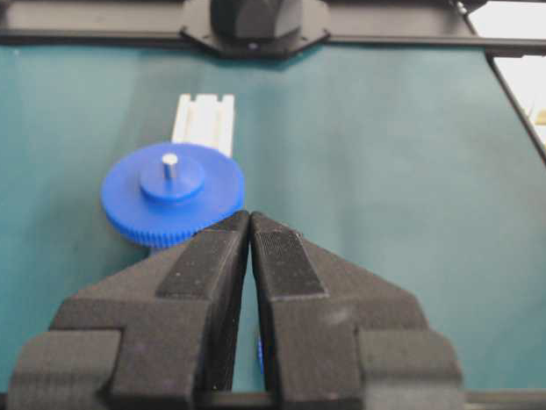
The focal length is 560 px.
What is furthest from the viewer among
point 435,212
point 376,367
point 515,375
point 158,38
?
point 158,38

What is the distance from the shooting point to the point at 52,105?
2.217 ft

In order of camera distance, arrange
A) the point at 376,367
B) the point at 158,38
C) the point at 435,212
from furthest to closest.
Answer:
1. the point at 158,38
2. the point at 435,212
3. the point at 376,367

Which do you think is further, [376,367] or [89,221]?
[89,221]

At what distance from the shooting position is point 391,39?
807 mm

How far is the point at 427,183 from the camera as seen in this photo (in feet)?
1.90

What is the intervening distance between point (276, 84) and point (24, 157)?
318mm

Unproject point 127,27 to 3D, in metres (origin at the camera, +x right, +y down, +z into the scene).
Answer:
(-0.212, -0.259, 0.809)

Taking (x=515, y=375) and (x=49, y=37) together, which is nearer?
(x=515, y=375)

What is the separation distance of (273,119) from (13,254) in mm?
322

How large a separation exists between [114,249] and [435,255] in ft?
0.93

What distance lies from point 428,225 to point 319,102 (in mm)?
237

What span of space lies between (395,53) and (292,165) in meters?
0.31

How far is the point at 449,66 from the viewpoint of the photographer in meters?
0.77

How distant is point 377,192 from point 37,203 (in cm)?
33.6

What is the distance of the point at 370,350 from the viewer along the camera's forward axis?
0.275 feet

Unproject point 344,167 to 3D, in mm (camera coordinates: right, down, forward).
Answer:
(76, -40, 595)

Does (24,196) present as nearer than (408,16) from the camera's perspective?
Yes

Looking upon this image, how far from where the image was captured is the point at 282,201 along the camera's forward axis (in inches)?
21.62

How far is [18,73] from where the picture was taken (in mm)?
733

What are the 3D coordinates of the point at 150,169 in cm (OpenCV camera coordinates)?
(-10.6, -3.0, 48.0)

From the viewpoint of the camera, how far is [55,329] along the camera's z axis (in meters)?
0.09

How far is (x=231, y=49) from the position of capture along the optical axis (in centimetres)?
74.0
